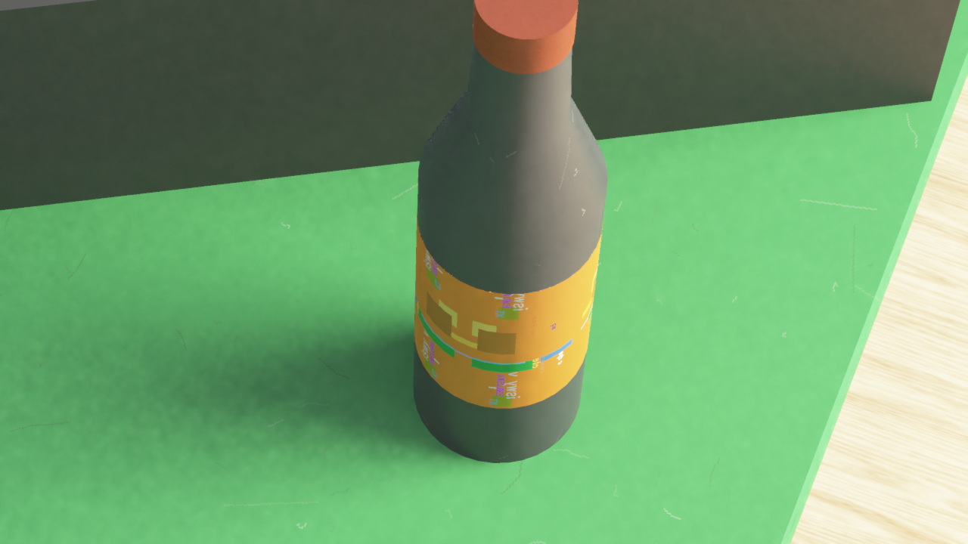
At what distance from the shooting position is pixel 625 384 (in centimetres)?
102.3

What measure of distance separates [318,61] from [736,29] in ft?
0.50

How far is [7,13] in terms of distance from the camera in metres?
0.95

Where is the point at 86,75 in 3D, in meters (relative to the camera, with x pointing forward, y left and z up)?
(0.990, 0.138, 0.068)

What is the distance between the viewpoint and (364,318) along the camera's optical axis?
40.69 inches

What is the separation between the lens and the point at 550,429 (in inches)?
39.19

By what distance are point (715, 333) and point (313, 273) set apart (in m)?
0.15

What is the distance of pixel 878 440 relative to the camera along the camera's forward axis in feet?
5.85

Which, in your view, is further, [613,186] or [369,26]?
[613,186]

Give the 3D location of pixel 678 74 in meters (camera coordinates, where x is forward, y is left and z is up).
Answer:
(1.049, -0.071, 0.073)

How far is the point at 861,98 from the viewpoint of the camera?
1083 millimetres

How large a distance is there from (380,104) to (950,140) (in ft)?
3.07

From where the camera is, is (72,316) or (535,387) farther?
(72,316)

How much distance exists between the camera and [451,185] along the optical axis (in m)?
0.88

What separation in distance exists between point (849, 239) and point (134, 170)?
264 millimetres

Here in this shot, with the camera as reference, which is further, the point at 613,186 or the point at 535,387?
the point at 613,186

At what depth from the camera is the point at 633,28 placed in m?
1.02
